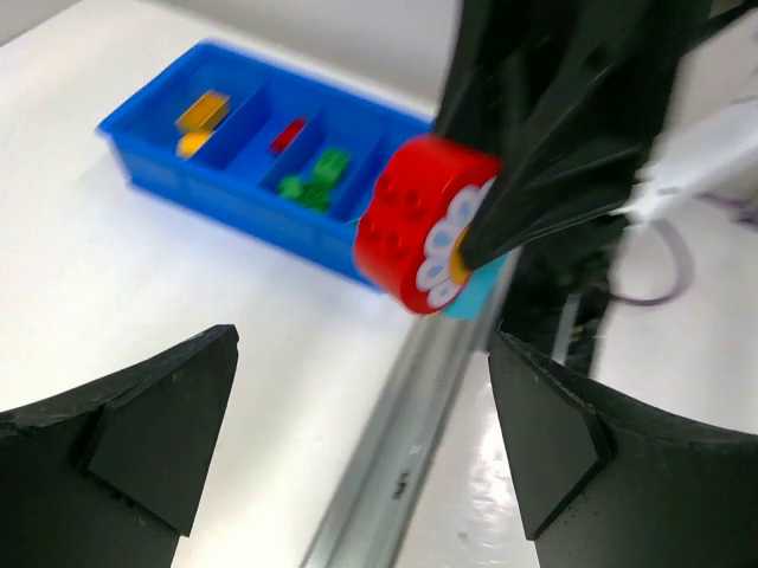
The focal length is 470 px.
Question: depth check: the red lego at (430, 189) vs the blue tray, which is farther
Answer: the blue tray

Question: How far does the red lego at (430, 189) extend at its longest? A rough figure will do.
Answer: around 63 mm

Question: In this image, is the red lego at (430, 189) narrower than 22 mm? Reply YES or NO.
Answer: NO

